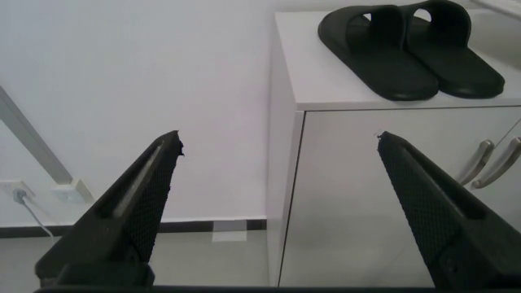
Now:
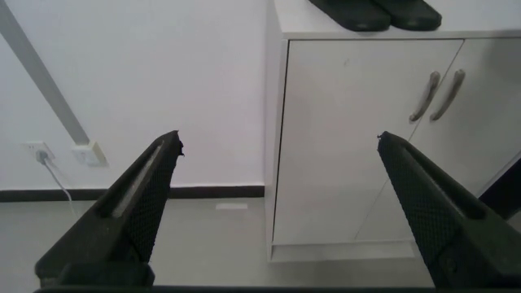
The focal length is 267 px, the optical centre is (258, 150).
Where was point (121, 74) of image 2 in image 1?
[103, 111]
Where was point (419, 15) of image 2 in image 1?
[475, 80]
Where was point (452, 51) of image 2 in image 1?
[512, 119]
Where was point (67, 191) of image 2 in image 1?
[46, 228]
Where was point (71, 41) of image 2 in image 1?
[43, 77]
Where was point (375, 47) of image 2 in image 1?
[415, 117]
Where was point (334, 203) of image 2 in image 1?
[348, 262]
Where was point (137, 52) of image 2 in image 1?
[120, 89]
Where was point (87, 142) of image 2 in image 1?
[70, 180]
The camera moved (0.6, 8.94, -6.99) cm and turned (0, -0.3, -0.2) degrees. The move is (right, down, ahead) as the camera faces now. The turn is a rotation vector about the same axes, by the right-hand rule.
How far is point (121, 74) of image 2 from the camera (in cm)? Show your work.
In image 1: (103, 111)
Lens distortion: small
Corrected for the turn = (103, 111) rotated by (0, 0.3, 0.2) degrees = (105, 111)
Parallax in y = 111 - 74 = 37 px
Pixels from centre = 111 - 150 = -39 px
Depth = (focal length × move down - pixels from centre × move ahead) / parallax = (267 × 8.94 - (-39) × (-6.99)) / 37 = (2386.98 - 272.61) / 37 = 2114.37 / 37 = 57.1 cm
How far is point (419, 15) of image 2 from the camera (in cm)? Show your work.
In image 1: (475, 80)
Lens distortion: small
Corrected for the turn = (475, 80) rotated by (0, 0.3, 0.2) degrees = (478, 80)
Parallax in y = 80 - 15 = 65 px
Pixels from centre = 80 - 150 = -70 px
Depth = (focal length × move down - pixels from centre × move ahead) / parallax = (267 × 8.94 - (-70) × (-6.99)) / 65 = (2386.98 - 489.3) / 65 = 1897.68 / 65 = 29.2 cm
